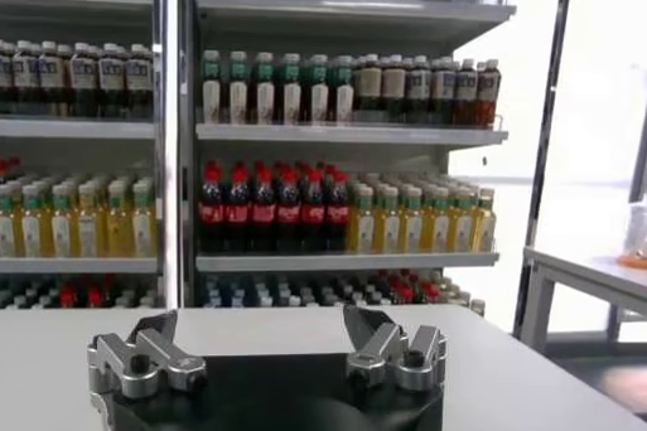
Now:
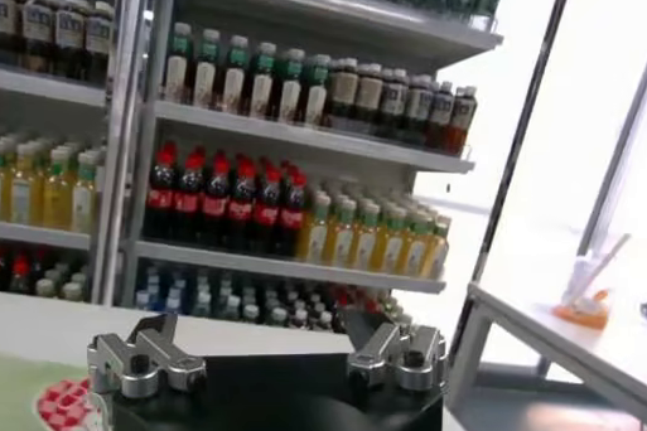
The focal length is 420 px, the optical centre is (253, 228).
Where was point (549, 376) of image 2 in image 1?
[621, 338]
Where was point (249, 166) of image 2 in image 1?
[289, 171]
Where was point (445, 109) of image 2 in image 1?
[470, 85]
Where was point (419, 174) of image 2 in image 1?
[452, 153]
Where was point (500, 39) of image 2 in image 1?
[512, 9]
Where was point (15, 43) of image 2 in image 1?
[66, 95]
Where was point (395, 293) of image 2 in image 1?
[448, 271]
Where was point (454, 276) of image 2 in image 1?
[506, 246]
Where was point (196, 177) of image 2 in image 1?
[242, 188]
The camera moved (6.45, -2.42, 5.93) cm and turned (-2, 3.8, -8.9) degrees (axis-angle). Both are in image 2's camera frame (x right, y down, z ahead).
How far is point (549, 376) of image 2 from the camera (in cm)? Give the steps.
Match in image 1: (621, 338)
Lens distortion: small
With the camera's turn undone = (621, 338) rotated by (2, -3.8, 8.9) degrees = (553, 367)
Parallax in y = 367 − 376 = -9 px, too small to triangulate
Estimated depth ≈ 216.7 cm
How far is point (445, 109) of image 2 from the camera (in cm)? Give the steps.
Match in image 1: (470, 85)
Lens distortion: small
With the camera's turn undone = (470, 85) rotated by (2, -3.8, 8.9) degrees = (458, 106)
Parallax in x = 458 − 445 = 13 px
Pixels from centre = 458 − 253 = 205 px
Depth = (focal length × move right − pixels from centre × move ahead) / parallax = (420 × 6.45 − 205 × 5.93) / 13 = (2709 − 1215.65) / 13 = 1493.35 / 13 = 114.9 cm
